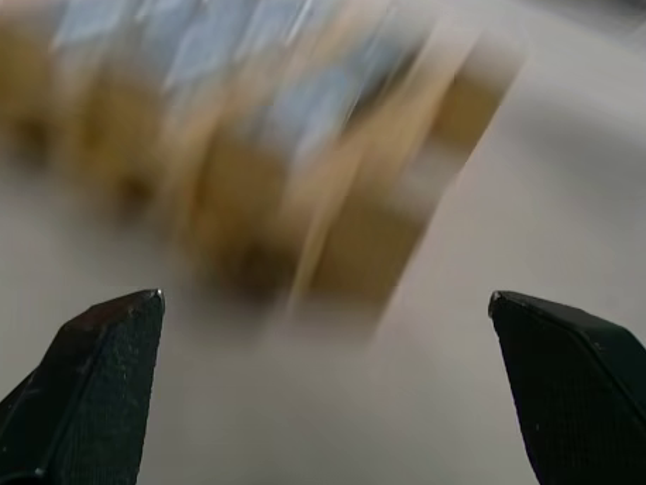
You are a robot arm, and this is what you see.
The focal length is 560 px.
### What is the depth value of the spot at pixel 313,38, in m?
0.246 m

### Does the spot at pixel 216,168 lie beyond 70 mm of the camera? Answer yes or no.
Yes

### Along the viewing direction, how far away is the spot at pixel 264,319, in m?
0.175 m

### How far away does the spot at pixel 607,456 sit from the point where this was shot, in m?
0.070 m

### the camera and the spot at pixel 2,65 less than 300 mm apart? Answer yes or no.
Yes

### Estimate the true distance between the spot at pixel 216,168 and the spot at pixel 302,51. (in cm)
8.9 cm

